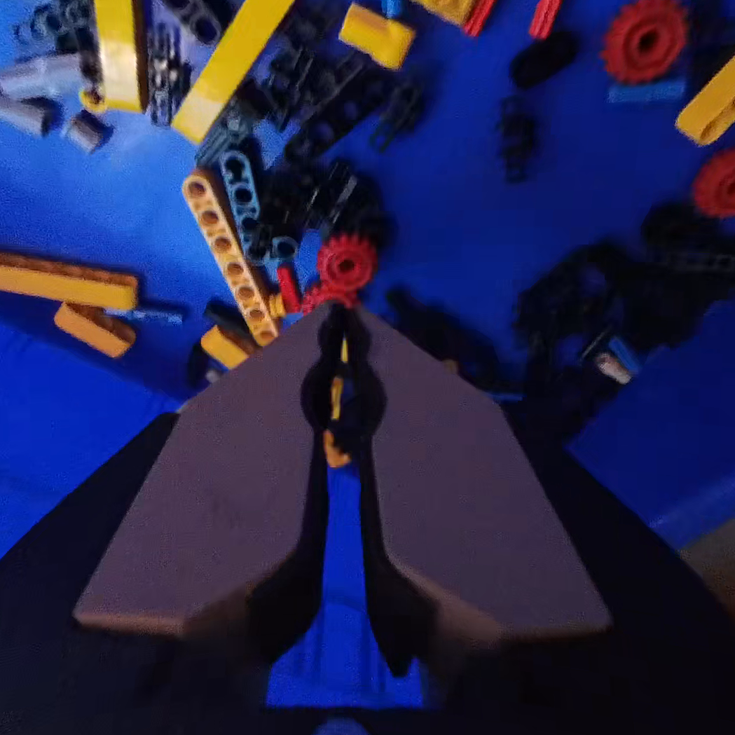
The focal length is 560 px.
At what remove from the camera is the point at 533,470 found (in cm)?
8.6

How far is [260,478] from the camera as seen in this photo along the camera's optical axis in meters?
0.083

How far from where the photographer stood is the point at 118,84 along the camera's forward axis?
127 millimetres

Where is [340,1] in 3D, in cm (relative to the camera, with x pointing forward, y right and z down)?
(12.4, -0.6, -8.2)

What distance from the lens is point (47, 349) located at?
18.0 centimetres

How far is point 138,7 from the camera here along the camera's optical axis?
0.394ft

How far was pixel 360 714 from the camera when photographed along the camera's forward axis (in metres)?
0.053

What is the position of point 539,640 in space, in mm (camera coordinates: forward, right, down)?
(64, 19, 31)

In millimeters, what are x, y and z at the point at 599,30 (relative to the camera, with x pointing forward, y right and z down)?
(130, 52, -77)

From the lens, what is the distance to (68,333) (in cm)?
18.0

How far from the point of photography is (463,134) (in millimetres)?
144

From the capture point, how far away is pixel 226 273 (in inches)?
6.24
